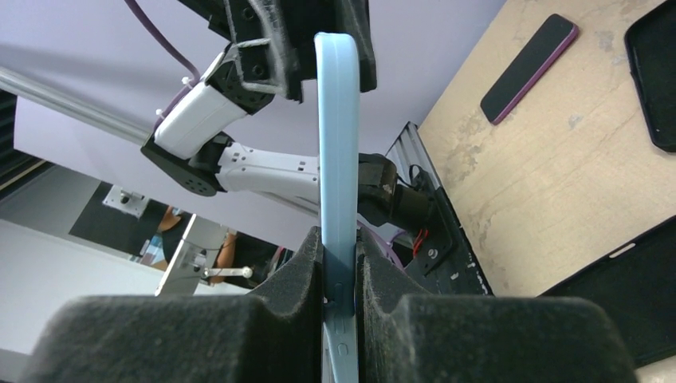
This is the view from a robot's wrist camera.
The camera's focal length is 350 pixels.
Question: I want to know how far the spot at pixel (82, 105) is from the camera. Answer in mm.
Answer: 729 mm

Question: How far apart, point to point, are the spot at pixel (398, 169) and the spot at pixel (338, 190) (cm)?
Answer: 63 cm

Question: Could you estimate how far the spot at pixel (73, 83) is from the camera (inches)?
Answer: 28 in

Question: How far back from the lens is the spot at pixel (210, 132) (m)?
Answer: 0.43 m

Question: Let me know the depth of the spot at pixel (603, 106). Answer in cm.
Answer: 34 cm

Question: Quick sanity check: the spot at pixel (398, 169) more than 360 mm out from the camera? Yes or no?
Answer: yes

